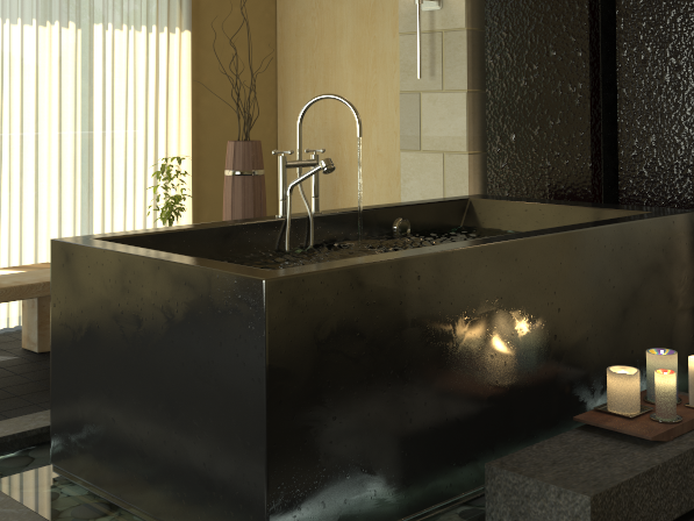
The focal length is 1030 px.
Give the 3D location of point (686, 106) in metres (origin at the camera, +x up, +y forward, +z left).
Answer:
(0.63, 4.20, -1.38)

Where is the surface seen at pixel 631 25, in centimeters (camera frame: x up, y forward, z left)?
(99, 432, -120)

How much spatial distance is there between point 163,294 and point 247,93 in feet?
12.3

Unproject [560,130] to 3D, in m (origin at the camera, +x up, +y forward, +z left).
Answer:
(0.58, 4.65, -0.96)

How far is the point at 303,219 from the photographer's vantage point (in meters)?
3.84

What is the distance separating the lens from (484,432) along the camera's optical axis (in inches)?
122

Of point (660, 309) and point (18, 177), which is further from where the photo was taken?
point (18, 177)

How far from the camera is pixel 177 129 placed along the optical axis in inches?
236

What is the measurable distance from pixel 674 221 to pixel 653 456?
1.19 m

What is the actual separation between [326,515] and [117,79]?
3.62m

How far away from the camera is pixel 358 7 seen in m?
5.91

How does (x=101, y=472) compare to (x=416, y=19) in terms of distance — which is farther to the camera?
(x=416, y=19)

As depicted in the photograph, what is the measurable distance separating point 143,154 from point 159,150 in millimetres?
101

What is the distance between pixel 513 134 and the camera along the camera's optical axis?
15.9 ft

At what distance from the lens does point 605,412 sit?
318 cm

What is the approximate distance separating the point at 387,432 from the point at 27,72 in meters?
3.36

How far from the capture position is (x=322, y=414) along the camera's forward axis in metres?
2.64

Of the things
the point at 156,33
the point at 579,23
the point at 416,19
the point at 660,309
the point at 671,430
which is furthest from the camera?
the point at 156,33

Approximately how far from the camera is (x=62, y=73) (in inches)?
213

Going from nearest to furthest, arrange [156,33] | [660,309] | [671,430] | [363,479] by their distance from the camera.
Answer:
[363,479]
[671,430]
[660,309]
[156,33]

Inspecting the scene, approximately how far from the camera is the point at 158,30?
19.1 feet

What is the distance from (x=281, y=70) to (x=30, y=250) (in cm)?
199
